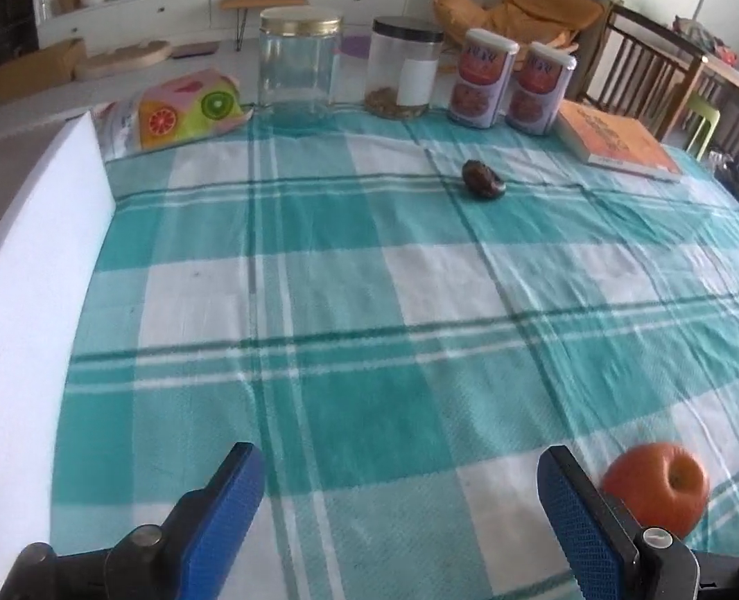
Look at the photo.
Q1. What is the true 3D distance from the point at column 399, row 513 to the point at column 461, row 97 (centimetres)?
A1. 46.1 cm

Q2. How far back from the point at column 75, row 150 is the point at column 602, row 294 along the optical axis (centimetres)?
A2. 8.7 cm

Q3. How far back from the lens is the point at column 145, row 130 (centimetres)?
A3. 37.7 cm

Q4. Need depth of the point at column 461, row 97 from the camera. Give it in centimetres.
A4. 47.4 cm

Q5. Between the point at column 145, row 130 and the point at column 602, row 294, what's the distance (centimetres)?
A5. 46.6 cm

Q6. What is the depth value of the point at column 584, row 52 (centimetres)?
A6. 195.8 cm

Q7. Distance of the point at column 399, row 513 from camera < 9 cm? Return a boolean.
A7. False

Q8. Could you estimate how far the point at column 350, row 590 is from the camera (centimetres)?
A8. 17.2 cm

